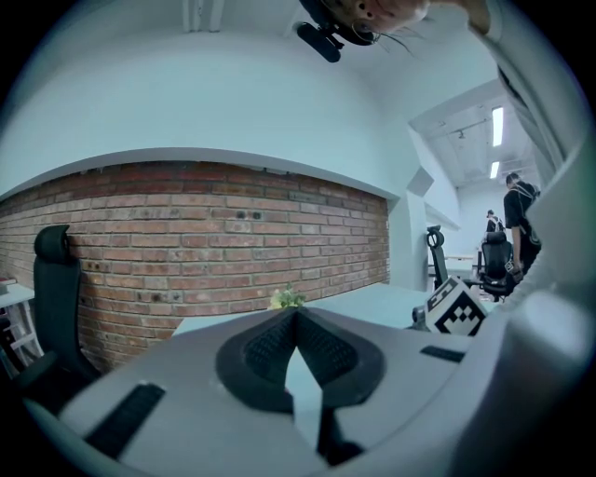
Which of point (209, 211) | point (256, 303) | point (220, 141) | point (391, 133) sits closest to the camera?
point (220, 141)

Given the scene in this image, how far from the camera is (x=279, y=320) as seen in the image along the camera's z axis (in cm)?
8.5

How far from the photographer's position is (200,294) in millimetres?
495

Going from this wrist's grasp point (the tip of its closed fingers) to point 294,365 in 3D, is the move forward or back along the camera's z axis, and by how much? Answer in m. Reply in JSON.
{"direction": "forward", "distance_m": 0.181}

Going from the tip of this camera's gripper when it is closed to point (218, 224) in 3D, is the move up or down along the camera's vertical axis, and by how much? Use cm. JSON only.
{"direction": "up", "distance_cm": 11.3}

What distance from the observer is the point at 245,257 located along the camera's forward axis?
58.7 centimetres

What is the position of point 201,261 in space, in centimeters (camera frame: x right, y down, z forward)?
(-39.7, 9.5, 50.9)

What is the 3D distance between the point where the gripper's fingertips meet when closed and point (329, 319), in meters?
0.028

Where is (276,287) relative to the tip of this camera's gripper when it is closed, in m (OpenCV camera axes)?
(-0.111, 0.179, 0.528)

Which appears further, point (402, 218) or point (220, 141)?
point (402, 218)

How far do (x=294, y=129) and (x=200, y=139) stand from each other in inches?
16.29

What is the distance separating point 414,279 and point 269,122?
1.407 metres

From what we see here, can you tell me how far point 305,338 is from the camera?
0.089 meters

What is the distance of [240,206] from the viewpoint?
58.9cm

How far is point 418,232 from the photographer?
952 millimetres

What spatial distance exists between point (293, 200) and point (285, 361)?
2.230 feet

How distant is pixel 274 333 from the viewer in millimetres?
76

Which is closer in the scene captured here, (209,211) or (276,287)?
(209,211)

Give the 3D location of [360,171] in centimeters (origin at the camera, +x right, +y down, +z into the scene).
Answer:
(37.3, -39.4, 74.8)

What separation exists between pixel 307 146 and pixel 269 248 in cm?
51.3

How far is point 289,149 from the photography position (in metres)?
0.553

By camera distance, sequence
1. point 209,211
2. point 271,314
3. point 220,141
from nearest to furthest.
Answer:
point 271,314, point 220,141, point 209,211

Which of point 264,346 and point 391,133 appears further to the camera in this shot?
point 391,133

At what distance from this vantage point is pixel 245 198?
600 mm

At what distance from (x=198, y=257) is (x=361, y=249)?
3.040 ft

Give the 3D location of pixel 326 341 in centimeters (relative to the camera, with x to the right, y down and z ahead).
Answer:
(1.7, 6.0, 7.1)

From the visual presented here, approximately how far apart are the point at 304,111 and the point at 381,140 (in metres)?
0.732
